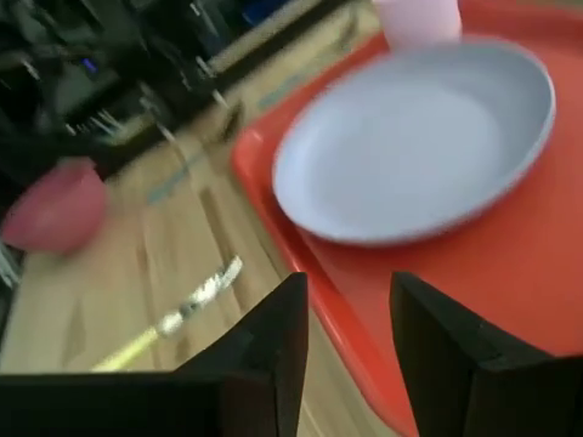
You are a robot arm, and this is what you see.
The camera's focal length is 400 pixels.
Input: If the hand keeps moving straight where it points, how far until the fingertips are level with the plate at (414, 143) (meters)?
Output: Around 0.284m to go.
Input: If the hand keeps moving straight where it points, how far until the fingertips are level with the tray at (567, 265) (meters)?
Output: Around 0.128m to go.
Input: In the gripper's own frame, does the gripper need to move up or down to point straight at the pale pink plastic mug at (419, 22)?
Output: To aim directly at the pale pink plastic mug at (419, 22), the end effector must shift, in its own frame, up.
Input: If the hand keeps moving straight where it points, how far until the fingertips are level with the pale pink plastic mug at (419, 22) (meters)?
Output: Around 0.367m to go.
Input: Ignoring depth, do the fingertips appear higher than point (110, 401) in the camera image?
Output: Yes.
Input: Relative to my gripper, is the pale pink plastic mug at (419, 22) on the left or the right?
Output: Right, I think.
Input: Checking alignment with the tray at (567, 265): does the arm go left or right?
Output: Pretty sure it's right.
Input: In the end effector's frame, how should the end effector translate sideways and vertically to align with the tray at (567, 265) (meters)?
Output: The sideways and vertical offset from the gripper's axis to the tray at (567, 265) is 0.154m right and 0.060m down.
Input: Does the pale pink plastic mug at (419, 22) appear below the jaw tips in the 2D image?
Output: No.
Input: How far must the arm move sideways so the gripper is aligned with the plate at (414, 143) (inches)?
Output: 3.6in right to line up with the plate at (414, 143).
